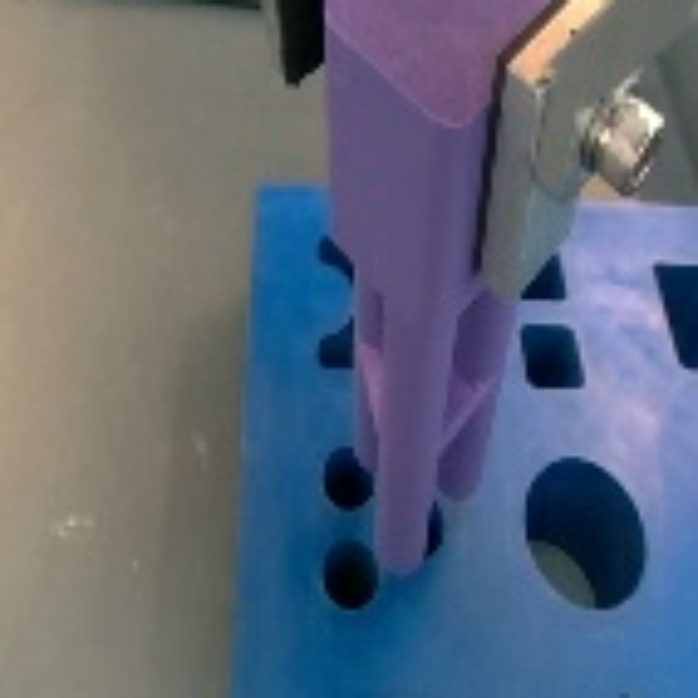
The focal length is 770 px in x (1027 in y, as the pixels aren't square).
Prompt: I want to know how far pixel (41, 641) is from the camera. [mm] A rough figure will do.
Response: 287 mm

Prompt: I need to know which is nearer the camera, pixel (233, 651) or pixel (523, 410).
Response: pixel (233, 651)

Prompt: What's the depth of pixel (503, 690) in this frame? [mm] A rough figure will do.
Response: 241 mm

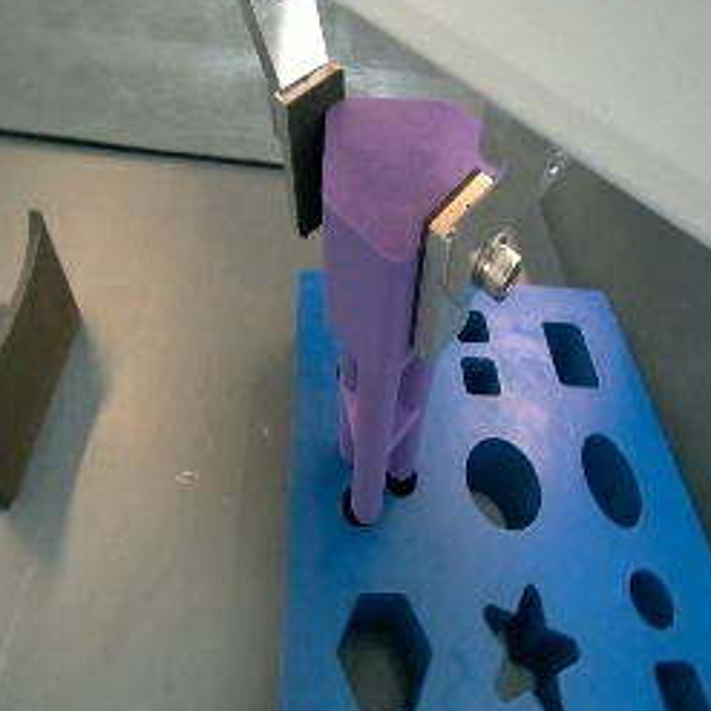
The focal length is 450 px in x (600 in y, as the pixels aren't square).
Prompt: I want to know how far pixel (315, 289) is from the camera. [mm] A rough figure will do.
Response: 310 mm

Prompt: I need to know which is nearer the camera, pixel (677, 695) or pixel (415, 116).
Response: pixel (415, 116)

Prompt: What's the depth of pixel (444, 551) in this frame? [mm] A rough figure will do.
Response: 231 mm

